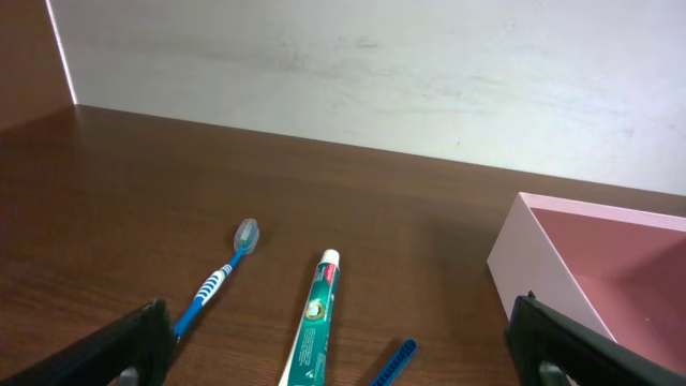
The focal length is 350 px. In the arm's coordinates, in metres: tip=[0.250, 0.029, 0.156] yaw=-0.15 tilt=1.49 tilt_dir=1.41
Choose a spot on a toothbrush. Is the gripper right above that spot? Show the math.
Toothbrush: pixel (220, 281)
Where the gripper would land: below the picture
Gap right in the picture ≈ -0.089 m
Gap up in the picture ≈ 0.156 m
Picture right, in the arm's axes = (cos(yaw), sin(yaw)) = (cos(-0.15), sin(-0.15)) = (0.989, -0.149)
Picture up, in the arm's axes = (-sin(yaw), cos(yaw)) = (0.149, 0.989)
Move = gap right * picture right + gap up * picture up = -0.089 * (0.989, -0.149) + 0.156 * (0.149, 0.989) = (-0.065, 0.168) m
Goal = tip + move = (0.250, 0.029) + (-0.065, 0.168) = (0.185, 0.197) m
Length of the move = sqrt((-0.065)^2 + 0.168^2) = 0.180 m
Lined up (within 0.02 m)? 0.180 >= 0.02, so no
